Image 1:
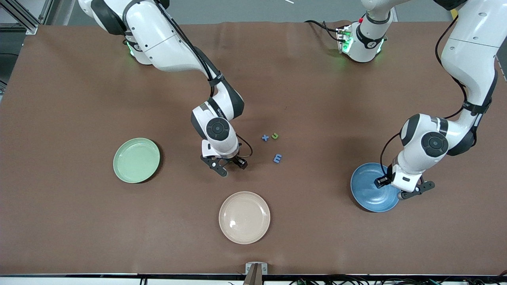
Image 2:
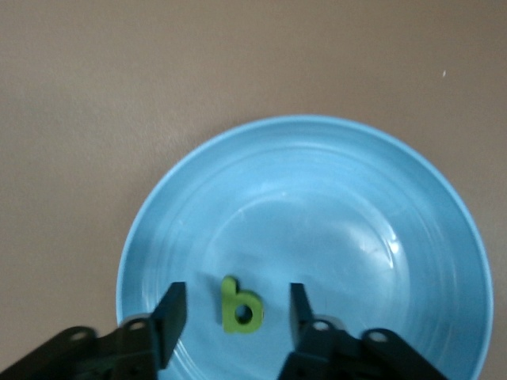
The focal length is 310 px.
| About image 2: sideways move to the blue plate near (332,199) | Right 0.055 meters. |
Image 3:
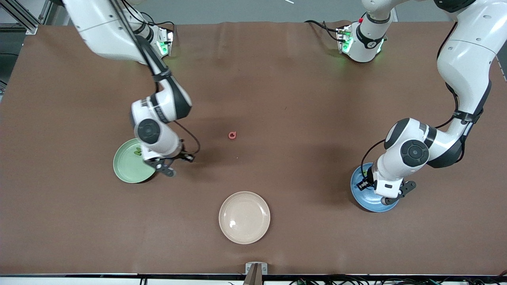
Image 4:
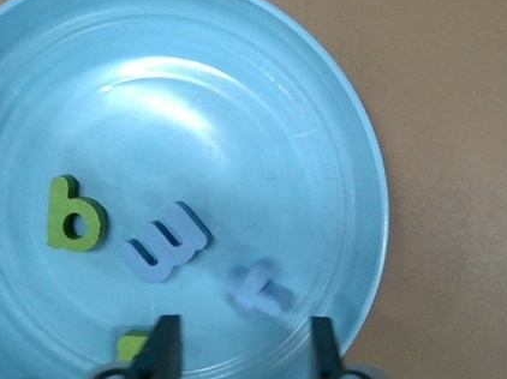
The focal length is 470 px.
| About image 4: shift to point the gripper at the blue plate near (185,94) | Left 0.028 meters / up 0.097 meters. |
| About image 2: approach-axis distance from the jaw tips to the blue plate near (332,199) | 0.022 meters. |
